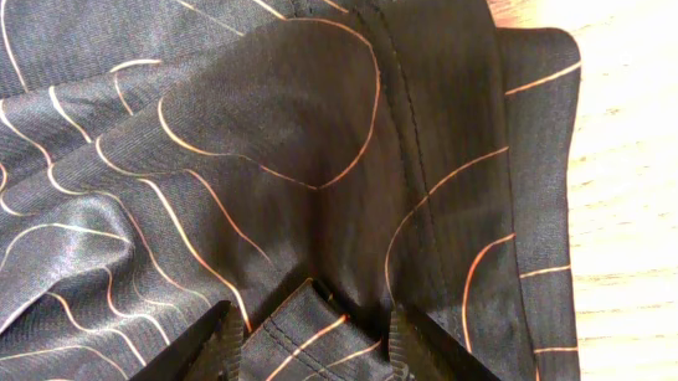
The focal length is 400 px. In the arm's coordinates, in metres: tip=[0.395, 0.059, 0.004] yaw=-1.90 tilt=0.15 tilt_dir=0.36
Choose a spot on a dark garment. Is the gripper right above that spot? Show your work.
Dark garment: at (222, 178)
Where the gripper would land: (317, 297)
Offset right in the image ≈ -0.024 m
Offset up in the image ≈ 0.031 m
Image right, in the arm's axes = (cos(yaw), sin(yaw)) = (cos(-1.90), sin(-1.90)) = (-0.323, -0.946)
Image up, in the arm's axes = (-sin(yaw), cos(yaw)) = (0.946, -0.323)
Move = offset right × image right + offset up × image up = -0.024 × (-0.323, -0.946) + 0.031 × (0.946, -0.323) = (0.037, 0.013) m
Target = tip + move = (0.395, 0.059) + (0.037, 0.013) = (0.432, 0.072) m
Length of the move = √(0.037² + 0.013²) = 0.039 m
Lined up (within 0.02 m)? 0.039 ≥ 0.02, so no
